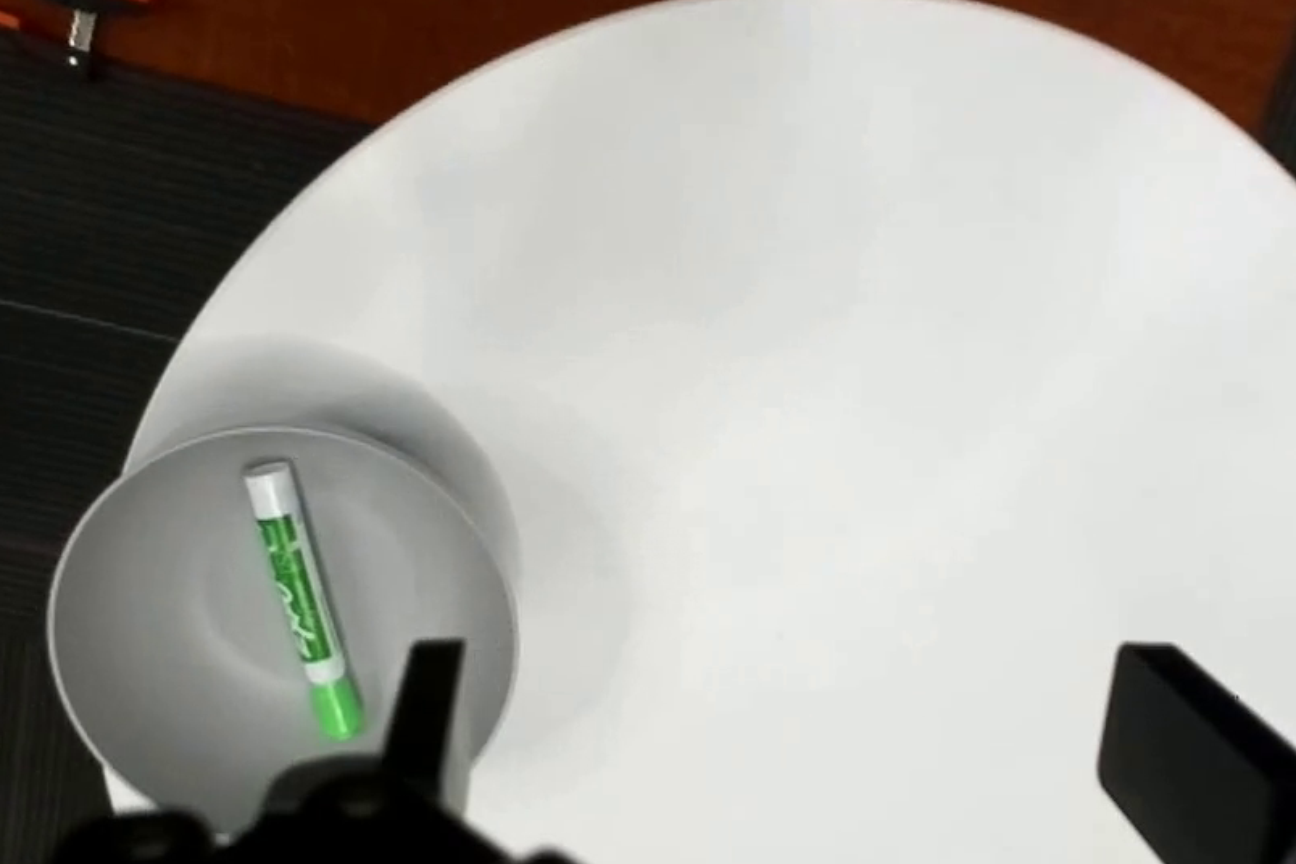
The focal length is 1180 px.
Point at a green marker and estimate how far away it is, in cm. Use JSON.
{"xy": [268, 479], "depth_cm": 45.7}
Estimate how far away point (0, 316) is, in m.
1.15
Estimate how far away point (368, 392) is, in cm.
47.1
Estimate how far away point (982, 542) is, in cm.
51.2
